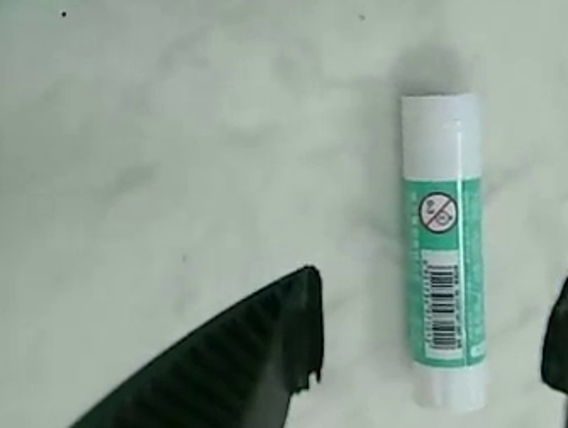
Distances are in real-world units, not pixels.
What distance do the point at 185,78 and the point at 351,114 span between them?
4.3 centimetres

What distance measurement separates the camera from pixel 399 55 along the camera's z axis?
19.7 centimetres

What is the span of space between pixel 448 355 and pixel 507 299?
27 millimetres

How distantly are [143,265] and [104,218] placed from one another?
0.016 m

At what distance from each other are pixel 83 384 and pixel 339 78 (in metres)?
0.103

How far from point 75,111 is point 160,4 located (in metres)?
0.034

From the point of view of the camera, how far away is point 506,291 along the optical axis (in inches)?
8.22

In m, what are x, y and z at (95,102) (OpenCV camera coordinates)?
(-0.047, -0.028, 0.197)

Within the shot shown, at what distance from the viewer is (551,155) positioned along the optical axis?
203mm

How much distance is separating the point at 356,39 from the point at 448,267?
6.3cm

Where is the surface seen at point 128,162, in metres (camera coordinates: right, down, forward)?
(-0.039, -0.013, 0.199)

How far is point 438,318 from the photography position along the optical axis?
19.5cm

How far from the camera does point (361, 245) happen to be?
0.205m

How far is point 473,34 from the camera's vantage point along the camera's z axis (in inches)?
7.75

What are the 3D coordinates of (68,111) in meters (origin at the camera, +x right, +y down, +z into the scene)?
(-0.053, -0.026, 0.197)

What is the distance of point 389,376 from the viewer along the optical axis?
0.694 feet

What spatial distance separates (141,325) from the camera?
0.207 metres

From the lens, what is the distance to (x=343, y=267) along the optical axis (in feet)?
0.676
